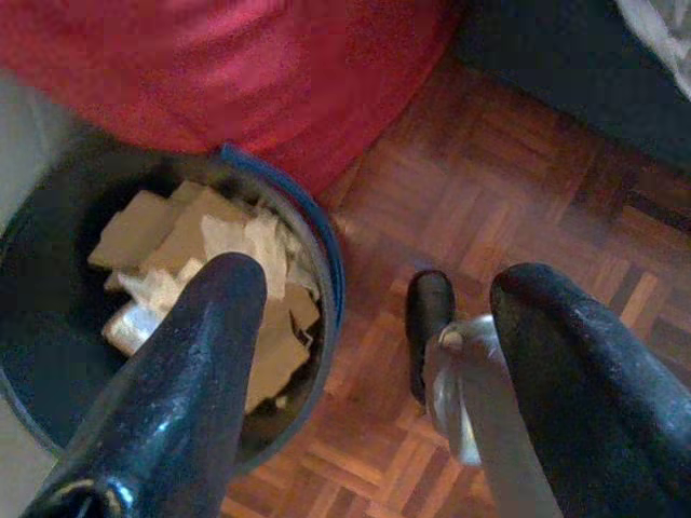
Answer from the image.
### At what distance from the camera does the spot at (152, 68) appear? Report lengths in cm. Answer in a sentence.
The distance from the camera to the spot at (152, 68) comes out to 23.1cm.

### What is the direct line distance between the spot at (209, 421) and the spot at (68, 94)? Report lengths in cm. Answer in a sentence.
From the spot at (209, 421) to the spot at (68, 94) it is 24.4cm.

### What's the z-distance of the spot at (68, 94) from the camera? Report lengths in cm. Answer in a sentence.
Along the camera's viewing axis, the spot at (68, 94) is 23.5cm out.

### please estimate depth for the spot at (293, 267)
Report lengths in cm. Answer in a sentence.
The camera sees the spot at (293, 267) at a depth of 46.2cm.

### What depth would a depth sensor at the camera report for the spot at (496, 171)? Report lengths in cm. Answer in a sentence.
The depth of the spot at (496, 171) is 62.9cm.

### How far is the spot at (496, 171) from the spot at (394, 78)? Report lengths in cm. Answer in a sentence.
The Euclidean distance from the spot at (496, 171) to the spot at (394, 78) measures 21.9cm.

